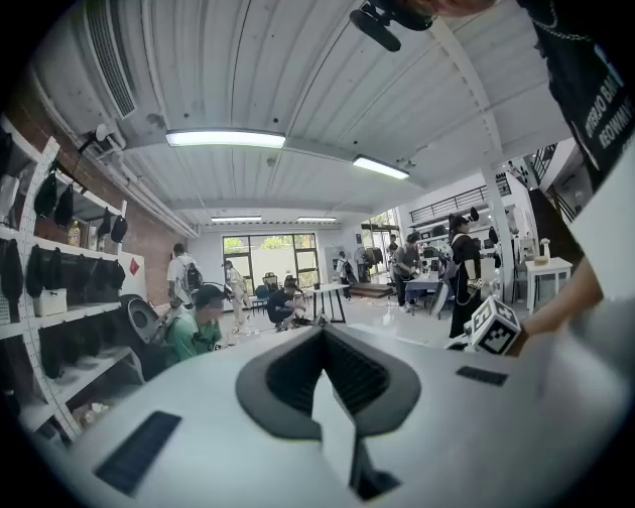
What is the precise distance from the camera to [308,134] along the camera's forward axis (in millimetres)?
1716

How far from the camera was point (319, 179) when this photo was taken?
286.3 cm

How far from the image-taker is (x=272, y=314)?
2662 millimetres

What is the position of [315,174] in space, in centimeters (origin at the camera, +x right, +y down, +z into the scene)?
(-3.2, -150.0, 268.5)

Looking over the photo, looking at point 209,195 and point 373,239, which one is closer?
point 209,195

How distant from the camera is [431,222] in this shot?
3.070m

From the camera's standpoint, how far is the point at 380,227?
4593 millimetres

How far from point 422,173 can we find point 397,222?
2289mm

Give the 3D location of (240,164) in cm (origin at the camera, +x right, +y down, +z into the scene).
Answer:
(-122.7, -141.6, 206.9)

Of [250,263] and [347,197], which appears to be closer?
[347,197]

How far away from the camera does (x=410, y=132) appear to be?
163.9cm

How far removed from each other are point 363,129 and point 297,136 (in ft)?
2.912

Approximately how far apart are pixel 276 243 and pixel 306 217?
140.5cm

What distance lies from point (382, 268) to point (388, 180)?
274.0 cm

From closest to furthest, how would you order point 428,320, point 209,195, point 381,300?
point 428,320 < point 209,195 < point 381,300

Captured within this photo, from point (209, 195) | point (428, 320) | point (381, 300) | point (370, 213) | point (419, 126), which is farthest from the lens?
point (370, 213)

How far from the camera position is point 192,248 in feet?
12.730

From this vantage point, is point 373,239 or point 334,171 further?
point 373,239

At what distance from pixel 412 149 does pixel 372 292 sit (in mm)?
3674

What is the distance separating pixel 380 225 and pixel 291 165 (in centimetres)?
342.0

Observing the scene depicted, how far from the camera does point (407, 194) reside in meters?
3.661

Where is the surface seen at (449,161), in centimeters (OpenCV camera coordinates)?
(264.2, -187.0, 219.2)

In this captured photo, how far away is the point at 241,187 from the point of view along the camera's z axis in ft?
8.905
